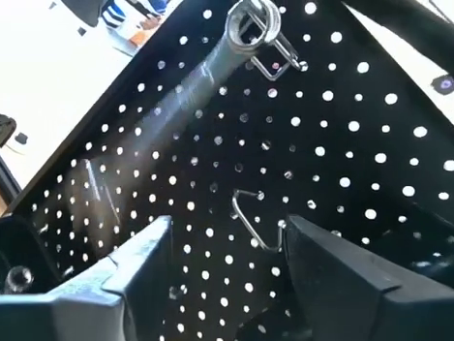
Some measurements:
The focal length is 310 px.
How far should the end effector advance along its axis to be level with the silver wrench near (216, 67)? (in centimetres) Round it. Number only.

14

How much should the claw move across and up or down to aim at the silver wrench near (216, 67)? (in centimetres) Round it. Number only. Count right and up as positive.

+0, +5

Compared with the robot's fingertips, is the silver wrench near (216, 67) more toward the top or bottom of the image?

top

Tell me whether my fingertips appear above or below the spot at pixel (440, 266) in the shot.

above

